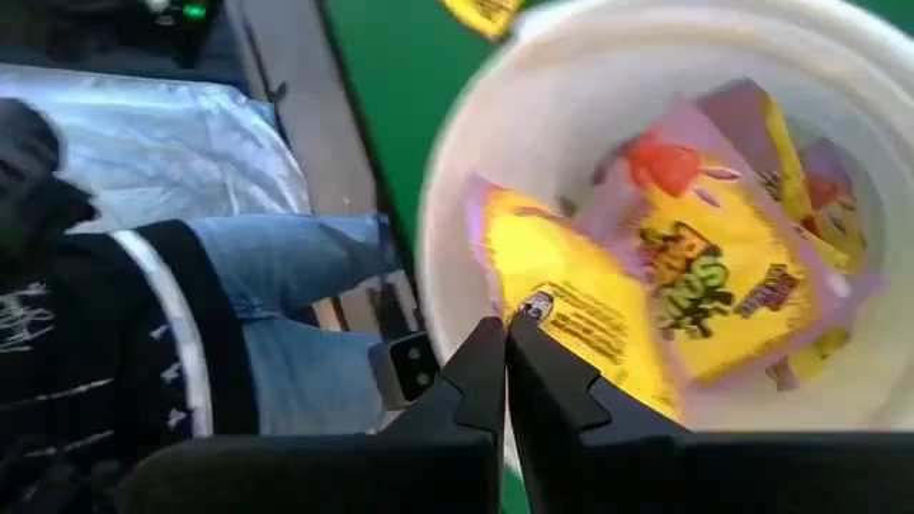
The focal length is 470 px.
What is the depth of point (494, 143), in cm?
15.8
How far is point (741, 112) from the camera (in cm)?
13.8
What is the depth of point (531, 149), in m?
0.17
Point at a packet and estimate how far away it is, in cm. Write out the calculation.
Position in the image: (747, 293)
Edges: (627, 166), (785, 353)
Span in the image = √((785 − 627)² + (353 − 166)²) = 245 px
Actual span ≈ 7.7 cm
Depth = focal length × actual span / span in the image = 470 × 7.7 / 245 = 14.8 cm
